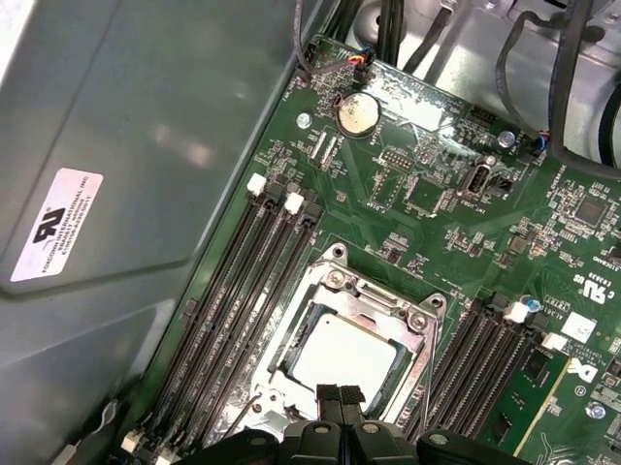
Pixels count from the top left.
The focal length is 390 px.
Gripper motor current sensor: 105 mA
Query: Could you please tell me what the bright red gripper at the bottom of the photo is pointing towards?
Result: The gripper is actually black; it points towards the processor.
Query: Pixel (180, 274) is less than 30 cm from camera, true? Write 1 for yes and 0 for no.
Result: 1
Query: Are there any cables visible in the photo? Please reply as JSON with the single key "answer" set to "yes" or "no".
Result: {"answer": "yes"}
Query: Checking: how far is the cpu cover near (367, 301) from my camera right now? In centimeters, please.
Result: 19.1
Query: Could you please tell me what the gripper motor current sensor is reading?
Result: It reads 105 mA.
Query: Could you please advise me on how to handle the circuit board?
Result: Please hold it by its edges and ground yourself first to avoid static damage.
